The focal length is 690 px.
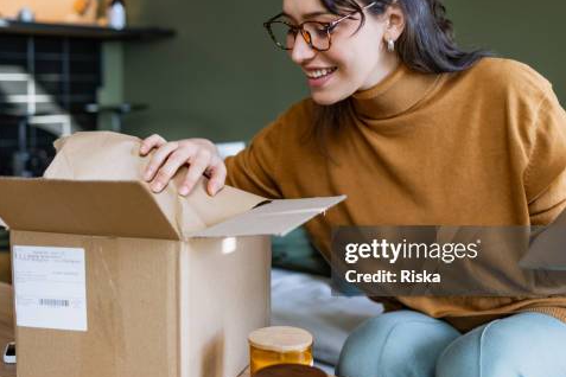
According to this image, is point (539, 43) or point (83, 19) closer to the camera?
point (539, 43)

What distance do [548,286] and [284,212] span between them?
62 cm

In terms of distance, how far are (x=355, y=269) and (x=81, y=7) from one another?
2.99 metres

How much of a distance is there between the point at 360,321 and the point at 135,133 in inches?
101

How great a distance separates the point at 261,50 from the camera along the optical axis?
324cm

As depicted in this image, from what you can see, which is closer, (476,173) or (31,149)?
(476,173)

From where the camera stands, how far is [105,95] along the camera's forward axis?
3981 millimetres

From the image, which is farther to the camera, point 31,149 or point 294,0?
point 31,149

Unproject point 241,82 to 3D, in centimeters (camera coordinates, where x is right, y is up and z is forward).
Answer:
(-20, 51, 335)

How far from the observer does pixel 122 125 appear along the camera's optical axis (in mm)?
3962

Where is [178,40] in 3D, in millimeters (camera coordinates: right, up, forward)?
(-545, 772, 3600)

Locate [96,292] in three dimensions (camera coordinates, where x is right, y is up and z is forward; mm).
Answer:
(-201, -112, 745)

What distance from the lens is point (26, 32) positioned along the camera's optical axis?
352cm

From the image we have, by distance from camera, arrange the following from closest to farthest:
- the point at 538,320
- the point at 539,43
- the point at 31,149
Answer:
the point at 538,320
the point at 539,43
the point at 31,149

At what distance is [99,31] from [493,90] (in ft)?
8.80

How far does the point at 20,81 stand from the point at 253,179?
2.69m

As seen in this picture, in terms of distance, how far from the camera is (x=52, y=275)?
29.7 inches

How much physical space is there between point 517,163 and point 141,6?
297 centimetres

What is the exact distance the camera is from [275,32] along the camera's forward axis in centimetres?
316

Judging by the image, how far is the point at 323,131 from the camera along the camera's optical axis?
1308mm

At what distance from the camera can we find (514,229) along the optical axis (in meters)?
1.21

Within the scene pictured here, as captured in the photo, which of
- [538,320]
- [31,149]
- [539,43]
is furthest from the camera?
[31,149]

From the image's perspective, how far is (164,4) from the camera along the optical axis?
3.64 meters
